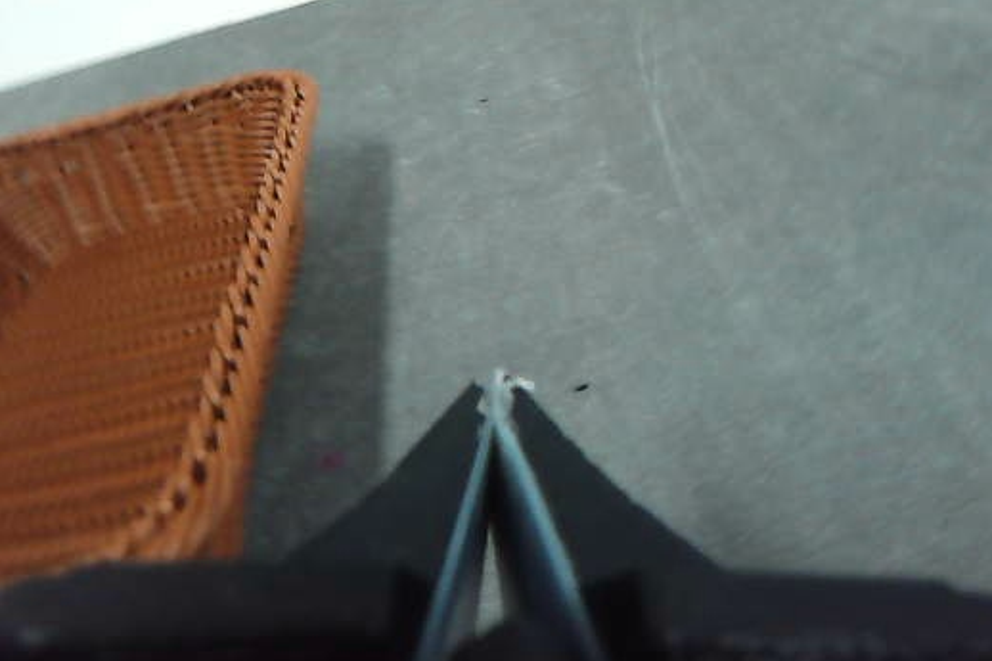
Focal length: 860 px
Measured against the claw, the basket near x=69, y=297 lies left.
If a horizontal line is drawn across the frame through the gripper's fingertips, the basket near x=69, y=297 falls above it.
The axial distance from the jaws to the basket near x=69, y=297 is 24 cm.
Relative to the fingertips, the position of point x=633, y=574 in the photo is lower.
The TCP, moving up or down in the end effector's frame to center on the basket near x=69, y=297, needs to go 10 cm down.
